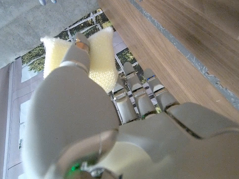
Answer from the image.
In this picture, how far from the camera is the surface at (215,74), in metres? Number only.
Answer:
0.210
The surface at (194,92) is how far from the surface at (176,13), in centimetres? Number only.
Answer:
16.9
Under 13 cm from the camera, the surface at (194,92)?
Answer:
no
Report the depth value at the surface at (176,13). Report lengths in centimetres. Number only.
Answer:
22.9
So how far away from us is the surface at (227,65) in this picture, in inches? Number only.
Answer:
7.3
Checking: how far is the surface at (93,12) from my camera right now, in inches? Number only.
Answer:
32.5
